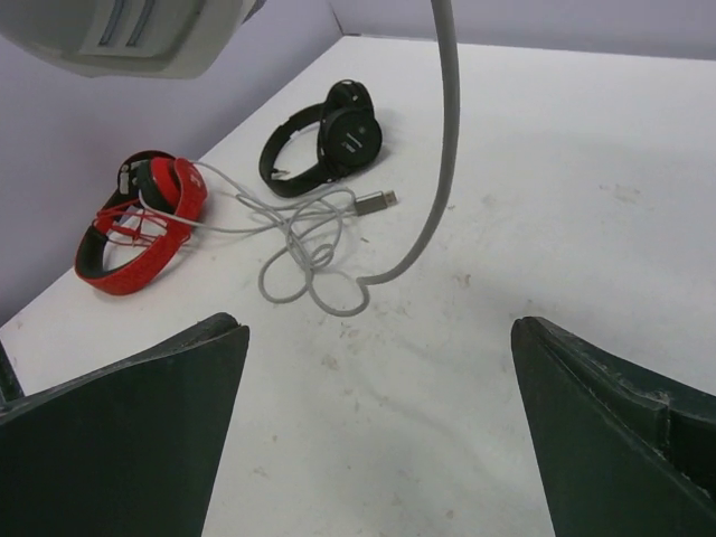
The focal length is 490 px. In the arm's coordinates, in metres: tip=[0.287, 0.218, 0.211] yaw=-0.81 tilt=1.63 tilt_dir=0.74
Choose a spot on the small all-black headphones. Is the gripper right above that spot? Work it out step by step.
Small all-black headphones: at (349, 129)
Going straight down, the gripper lands at: (498, 521)
Gap right in the image ≈ -0.094 m
Gap up in the image ≈ 0.399 m
Image right, in the arm's axes = (cos(yaw), sin(yaw)) = (cos(-0.81), sin(-0.81)) = (0.689, -0.724)
Image up, in the arm's axes = (-sin(yaw), cos(yaw)) = (0.724, 0.689)
Move = gap right × image right + gap up × image up = -0.094 × (0.689, -0.724) + 0.399 × (0.724, 0.689) = (0.224, 0.343) m
Goal = tip + move = (0.287, 0.218) + (0.224, 0.343) = (0.511, 0.561) m
Length of the move = √(0.224² + 0.343²) = 0.410 m
Lined up (within 0.02 m)? 0.410 ≥ 0.02, so no
